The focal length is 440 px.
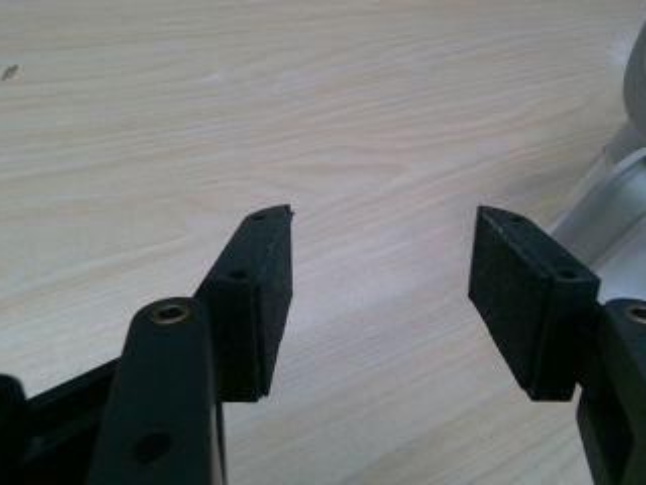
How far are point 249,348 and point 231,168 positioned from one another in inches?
6.84

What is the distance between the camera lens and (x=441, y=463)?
6.34 inches

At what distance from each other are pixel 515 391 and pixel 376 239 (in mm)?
95

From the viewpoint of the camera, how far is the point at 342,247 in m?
0.217

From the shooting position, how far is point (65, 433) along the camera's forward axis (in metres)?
0.067

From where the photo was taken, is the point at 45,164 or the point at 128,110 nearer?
the point at 45,164

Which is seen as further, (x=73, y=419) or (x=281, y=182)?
(x=281, y=182)

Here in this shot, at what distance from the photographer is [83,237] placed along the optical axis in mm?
205

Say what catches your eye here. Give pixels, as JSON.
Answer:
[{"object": "clear container", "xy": [636, 243]}]

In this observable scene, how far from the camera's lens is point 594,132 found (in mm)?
308

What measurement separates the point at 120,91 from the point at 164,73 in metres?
0.031

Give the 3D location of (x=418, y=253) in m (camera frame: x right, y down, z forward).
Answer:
(0.049, 0.006, 0.220)

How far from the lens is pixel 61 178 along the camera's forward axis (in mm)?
225

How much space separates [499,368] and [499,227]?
0.112m

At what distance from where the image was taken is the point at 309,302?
0.645ft

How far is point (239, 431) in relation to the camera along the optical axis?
161 millimetres

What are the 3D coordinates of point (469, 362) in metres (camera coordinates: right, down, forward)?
(0.064, 0.052, 0.187)

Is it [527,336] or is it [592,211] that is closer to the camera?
[527,336]
